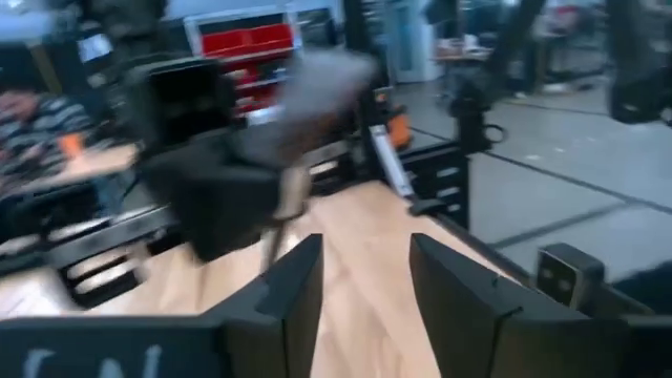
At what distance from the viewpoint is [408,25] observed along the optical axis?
14.775ft

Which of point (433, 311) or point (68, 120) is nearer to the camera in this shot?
point (433, 311)

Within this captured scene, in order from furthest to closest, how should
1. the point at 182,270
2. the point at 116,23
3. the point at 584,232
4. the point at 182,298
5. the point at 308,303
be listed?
the point at 584,232, the point at 182,270, the point at 182,298, the point at 116,23, the point at 308,303

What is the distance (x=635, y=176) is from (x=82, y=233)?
306.2cm

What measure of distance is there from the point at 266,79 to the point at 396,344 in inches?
149.97

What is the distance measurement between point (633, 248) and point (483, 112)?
5.063 ft

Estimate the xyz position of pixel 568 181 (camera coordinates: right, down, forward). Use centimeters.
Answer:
(165.9, -8.0, 243.5)

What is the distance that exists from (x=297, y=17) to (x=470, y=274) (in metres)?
4.230

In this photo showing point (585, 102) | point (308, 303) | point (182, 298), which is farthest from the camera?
point (585, 102)

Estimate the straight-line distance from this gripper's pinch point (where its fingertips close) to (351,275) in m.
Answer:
0.310

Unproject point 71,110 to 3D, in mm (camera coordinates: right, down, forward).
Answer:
(-1667, -509, 2103)

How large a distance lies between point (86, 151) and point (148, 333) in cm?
246.5

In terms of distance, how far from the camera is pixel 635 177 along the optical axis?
2.304 m

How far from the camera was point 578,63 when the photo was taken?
4.182 meters

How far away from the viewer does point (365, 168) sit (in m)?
0.693

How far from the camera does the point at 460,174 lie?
0.732 metres

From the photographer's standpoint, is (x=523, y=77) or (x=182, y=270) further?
(x=523, y=77)

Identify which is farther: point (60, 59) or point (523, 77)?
point (523, 77)

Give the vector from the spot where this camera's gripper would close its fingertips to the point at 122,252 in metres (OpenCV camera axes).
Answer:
(-0.122, 0.012, 0.064)

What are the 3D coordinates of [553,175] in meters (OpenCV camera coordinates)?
(1.622, -0.124, 2.546)

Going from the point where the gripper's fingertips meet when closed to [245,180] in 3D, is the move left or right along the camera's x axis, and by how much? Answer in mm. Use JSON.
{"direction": "left", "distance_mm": 50}

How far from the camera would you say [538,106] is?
4.326m

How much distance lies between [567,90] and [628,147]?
5.898 feet

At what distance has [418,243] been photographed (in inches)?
3.80

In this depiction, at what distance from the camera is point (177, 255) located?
52.5 cm

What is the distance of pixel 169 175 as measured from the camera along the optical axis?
16.3 cm

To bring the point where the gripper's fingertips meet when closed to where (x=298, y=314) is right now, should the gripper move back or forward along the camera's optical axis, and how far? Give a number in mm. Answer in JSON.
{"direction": "back", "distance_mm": 40}
